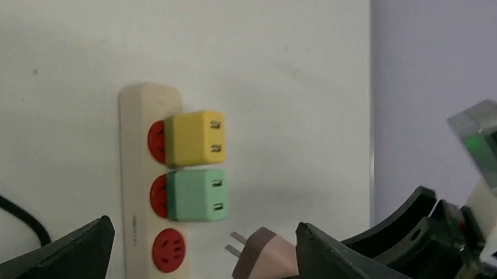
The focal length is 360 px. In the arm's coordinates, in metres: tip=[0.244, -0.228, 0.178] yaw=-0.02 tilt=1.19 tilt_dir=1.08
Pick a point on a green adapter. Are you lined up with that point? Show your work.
Green adapter: at (198, 196)
Spot straight below the gripper: (48, 223)
Offset right in the image ≈ 0.080 m
Offset up in the image ≈ 0.022 m
Image right, in the arm's axes = (cos(yaw), sin(yaw)) = (cos(-0.02), sin(-0.02)) = (1.000, -0.020)
Image up, in the arm's axes = (-sin(yaw), cos(yaw)) = (0.020, 1.000)
Move = offset right × image right + offset up × image up = 0.080 × (1.000, -0.020) + 0.022 × (0.020, 1.000) = (0.080, 0.020) m
Target = tip + move = (0.244, -0.228) + (0.080, 0.020) = (0.324, -0.208) m
Length of the move = √(0.080² + 0.020²) = 0.082 m
Lined up (within 0.02 m)? 0.082 ≥ 0.02, so no
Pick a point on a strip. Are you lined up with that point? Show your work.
Strip: at (138, 239)
Spot straight below the gripper: (48, 223)
Offset right in the image ≈ 0.061 m
Offset up in the image ≈ -0.013 m
Image right, in the arm's axes = (cos(yaw), sin(yaw)) = (cos(-0.02), sin(-0.02)) = (1.000, -0.020)
Image up, in the arm's axes = (-sin(yaw), cos(yaw)) = (0.020, 1.000)
Move = offset right × image right + offset up × image up = 0.061 × (1.000, -0.020) + (-0.013) × (0.020, 1.000) = (0.061, -0.014) m
Target = tip + move = (0.244, -0.228) + (0.061, -0.014) = (0.305, -0.242) m
Length of the move = √(0.061² + (-0.014)²) = 0.063 m
Lined up (within 0.02 m)? 0.063 ≥ 0.02, so no
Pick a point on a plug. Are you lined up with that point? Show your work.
Plug: at (263, 255)
Spot straight below the gripper: (48, 223)
Offset right in the image ≈ 0.090 m
Offset up in the image ≈ -0.019 m
Image right, in the arm's axes = (cos(yaw), sin(yaw)) = (cos(-0.02), sin(-0.02)) = (1.000, -0.020)
Image up, in the arm's axes = (-sin(yaw), cos(yaw)) = (0.020, 1.000)
Move = offset right × image right + offset up × image up = 0.090 × (1.000, -0.020) + (-0.019) × (0.020, 1.000) = (0.090, -0.021) m
Target = tip + move = (0.244, -0.228) + (0.090, -0.021) = (0.334, -0.249) m
Length of the move = √(0.090² + (-0.021)²) = 0.092 m
Lined up (within 0.02 m)? 0.092 ≥ 0.02, so no
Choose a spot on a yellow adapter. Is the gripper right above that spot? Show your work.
Yellow adapter: at (193, 138)
Spot straight below the gripper: (48, 223)
Offset right in the image ≈ 0.074 m
Offset up in the image ≈ 0.064 m
Image right, in the arm's axes = (cos(yaw), sin(yaw)) = (cos(-0.02), sin(-0.02)) = (1.000, -0.020)
Image up, in the arm's axes = (-sin(yaw), cos(yaw)) = (0.020, 1.000)
Move = offset right × image right + offset up × image up = 0.074 × (1.000, -0.020) + 0.064 × (0.020, 1.000) = (0.075, 0.063) m
Target = tip + move = (0.244, -0.228) + (0.075, 0.063) = (0.319, -0.165) m
Length of the move = √(0.075² + 0.063²) = 0.098 m
Lined up (within 0.02 m)? 0.098 ≥ 0.02, so no
